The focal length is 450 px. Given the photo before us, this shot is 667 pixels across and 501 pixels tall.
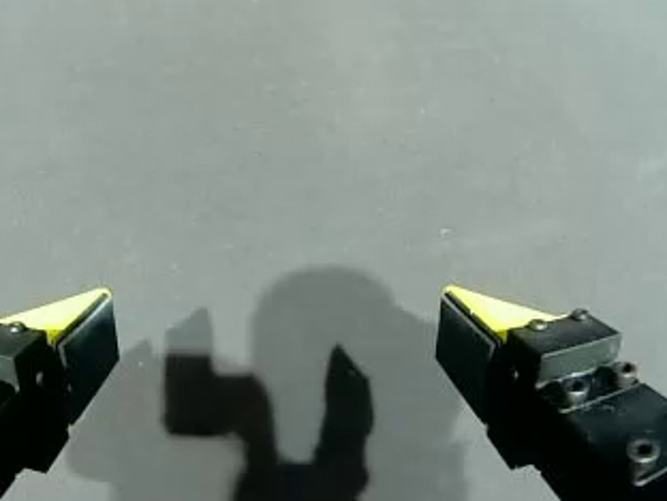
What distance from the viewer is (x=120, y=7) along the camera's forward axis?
0.801ft

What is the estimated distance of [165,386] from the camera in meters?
0.197

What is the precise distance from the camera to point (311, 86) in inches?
9.84

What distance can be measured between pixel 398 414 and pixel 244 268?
4.11 inches

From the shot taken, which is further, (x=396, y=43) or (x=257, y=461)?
(x=396, y=43)

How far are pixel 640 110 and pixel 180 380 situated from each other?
36.8cm

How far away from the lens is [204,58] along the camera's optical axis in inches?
9.60

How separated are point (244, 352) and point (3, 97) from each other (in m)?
0.211

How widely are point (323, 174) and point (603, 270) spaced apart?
0.607 feet

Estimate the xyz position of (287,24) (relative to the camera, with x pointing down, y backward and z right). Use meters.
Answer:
(-0.141, -0.260, -0.028)

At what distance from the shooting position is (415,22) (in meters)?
0.277

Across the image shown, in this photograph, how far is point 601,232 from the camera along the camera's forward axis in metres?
0.256

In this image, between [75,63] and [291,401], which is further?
[75,63]

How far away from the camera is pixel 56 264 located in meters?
0.200

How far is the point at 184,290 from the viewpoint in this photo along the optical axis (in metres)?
0.210

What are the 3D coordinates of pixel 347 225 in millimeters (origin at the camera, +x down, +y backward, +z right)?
(-13, -232, 7)

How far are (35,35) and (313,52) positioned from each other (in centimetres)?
19.0

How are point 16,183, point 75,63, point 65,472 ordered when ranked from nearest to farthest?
point 65,472
point 16,183
point 75,63

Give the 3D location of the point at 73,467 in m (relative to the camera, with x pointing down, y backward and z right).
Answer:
(0.115, -0.177, -0.117)

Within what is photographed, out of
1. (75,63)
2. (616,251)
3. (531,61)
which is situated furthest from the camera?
(531,61)

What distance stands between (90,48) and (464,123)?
0.239 m

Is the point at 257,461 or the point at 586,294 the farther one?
the point at 586,294

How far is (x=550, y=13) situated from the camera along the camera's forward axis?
305 millimetres
